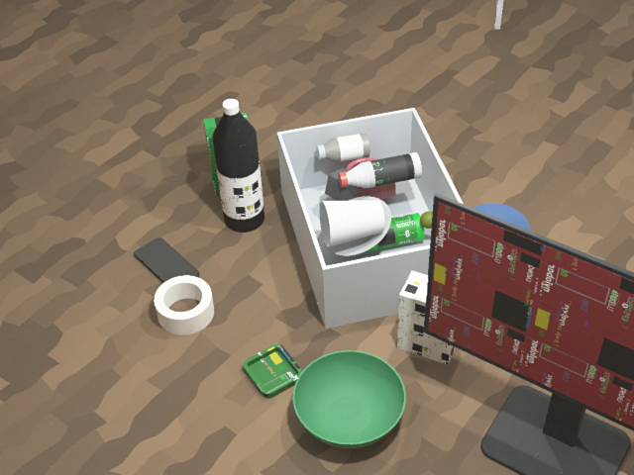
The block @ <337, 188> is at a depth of 1.98 m.
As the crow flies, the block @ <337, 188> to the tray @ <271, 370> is 0.42 m.
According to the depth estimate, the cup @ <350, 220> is 1.85 m from the camera.
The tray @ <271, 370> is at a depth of 1.79 m.
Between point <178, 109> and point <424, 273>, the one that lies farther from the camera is point <178, 109>.
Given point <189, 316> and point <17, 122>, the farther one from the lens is point <17, 122>.
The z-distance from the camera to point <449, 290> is 1.55 m.
